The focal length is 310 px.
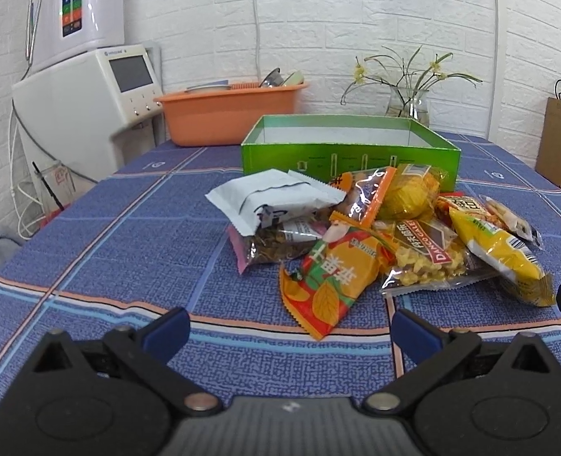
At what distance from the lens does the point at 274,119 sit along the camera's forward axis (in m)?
0.533

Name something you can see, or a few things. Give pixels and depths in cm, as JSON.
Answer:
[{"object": "orange-red packet", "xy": [334, 283], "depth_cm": 22.0}, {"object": "orange tub", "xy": [234, 112], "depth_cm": 56.6}, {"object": "white packet", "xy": [276, 196], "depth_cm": 24.5}, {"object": "open green box", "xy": [351, 154], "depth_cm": 35.1}]

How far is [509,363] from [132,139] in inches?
34.09

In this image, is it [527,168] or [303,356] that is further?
[527,168]

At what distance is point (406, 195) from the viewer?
275mm

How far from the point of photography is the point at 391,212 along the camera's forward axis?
28.0 cm

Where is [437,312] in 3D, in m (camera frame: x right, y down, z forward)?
(0.119, 0.064, 0.208)

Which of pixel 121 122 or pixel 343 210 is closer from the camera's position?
pixel 343 210

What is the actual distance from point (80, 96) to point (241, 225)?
0.676 metres

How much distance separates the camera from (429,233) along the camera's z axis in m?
0.247

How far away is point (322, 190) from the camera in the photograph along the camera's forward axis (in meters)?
0.278

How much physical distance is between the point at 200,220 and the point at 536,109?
3.182ft

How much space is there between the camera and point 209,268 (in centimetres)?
27.1

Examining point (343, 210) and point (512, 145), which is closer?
point (343, 210)

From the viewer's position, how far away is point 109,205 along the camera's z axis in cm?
40.1

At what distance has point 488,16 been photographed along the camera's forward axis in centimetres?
55.2

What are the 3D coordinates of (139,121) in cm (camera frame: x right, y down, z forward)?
(-35.5, -26.8, 69.0)

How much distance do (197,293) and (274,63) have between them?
2.292 feet
